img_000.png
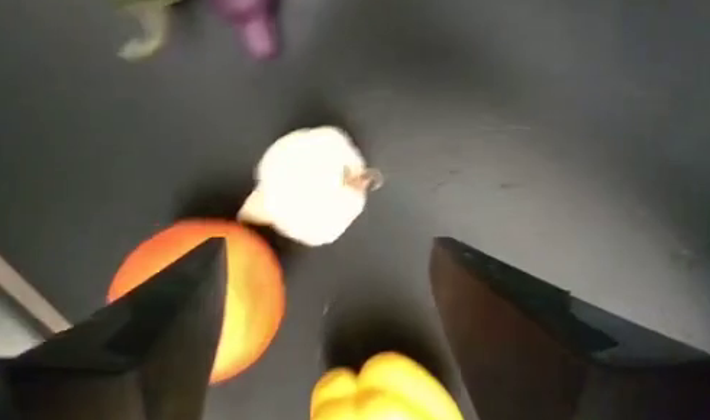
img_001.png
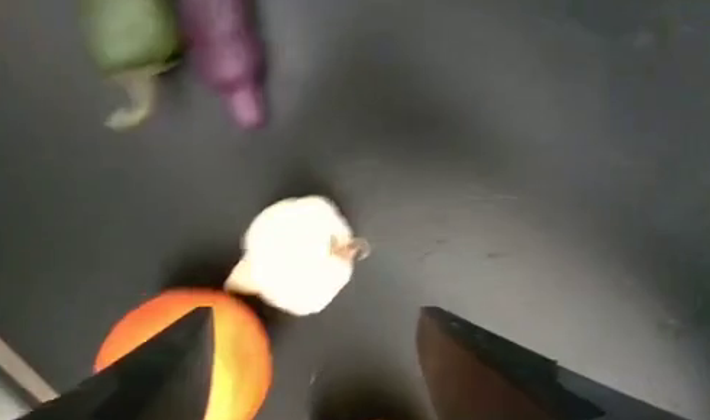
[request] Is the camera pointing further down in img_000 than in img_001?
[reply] yes
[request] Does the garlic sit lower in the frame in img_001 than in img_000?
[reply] yes
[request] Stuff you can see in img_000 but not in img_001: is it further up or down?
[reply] down
